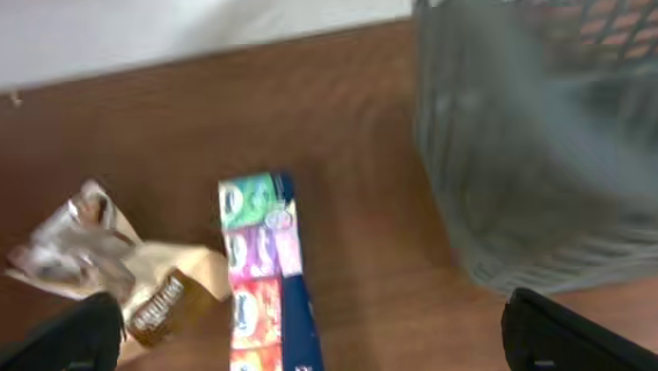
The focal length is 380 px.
[request] what depth is the point at (72,208) at
I need it in centimeters. A rough figure will do.
[reply] 40
[request] Which of these is closer to the viewer: the point at (174,321) or the point at (45,154)?
[reply] point at (174,321)
[request] Let me check the distance from the point at (72,208) to the point at (103,195). I need it in centimeters. A rough figure will do.
[reply] 4
[request] Say which is nearer to the lens: the point at (384,346) or the point at (416,171).
[reply] point at (384,346)
